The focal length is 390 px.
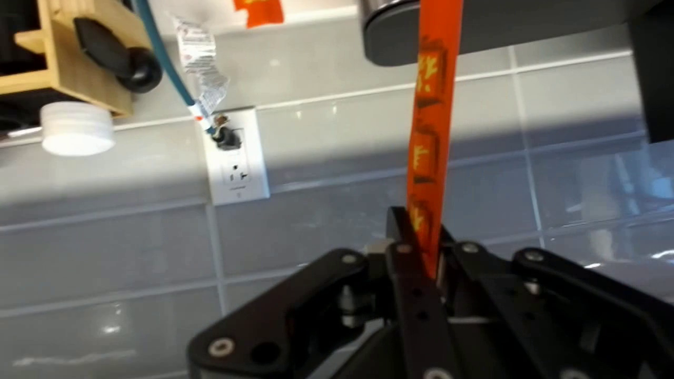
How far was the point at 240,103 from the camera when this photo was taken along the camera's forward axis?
466mm

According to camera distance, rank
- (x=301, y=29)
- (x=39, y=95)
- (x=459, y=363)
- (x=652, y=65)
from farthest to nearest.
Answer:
(x=301, y=29)
(x=39, y=95)
(x=652, y=65)
(x=459, y=363)

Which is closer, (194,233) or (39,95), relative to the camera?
(39,95)

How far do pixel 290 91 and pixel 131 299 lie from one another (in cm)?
31.7

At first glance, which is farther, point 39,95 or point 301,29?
point 301,29

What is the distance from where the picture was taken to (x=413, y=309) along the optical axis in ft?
0.29

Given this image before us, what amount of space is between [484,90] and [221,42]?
0.32 meters

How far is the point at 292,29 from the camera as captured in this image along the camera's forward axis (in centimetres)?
46.6

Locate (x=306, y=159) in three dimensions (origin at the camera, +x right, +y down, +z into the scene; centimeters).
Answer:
(-4.1, -3.8, 46.6)

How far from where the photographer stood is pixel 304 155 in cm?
46.6

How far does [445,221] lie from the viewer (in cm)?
46.8

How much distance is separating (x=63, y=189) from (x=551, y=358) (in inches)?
21.43

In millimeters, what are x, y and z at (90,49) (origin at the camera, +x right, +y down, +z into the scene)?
(-214, -121, 331)

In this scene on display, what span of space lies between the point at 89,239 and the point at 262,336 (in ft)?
1.56

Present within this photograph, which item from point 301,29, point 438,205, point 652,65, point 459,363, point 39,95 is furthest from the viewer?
point 301,29

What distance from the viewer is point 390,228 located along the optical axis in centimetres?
15.5

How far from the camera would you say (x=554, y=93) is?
1.533 feet

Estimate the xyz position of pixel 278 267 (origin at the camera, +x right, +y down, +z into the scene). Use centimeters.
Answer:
(-7.4, 9.3, 46.6)

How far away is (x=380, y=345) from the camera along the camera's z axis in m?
0.09

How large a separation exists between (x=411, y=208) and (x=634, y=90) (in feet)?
1.56

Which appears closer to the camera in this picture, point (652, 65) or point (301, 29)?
point (652, 65)

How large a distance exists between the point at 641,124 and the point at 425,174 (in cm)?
47.5

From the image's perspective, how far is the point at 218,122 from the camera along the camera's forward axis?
403 mm
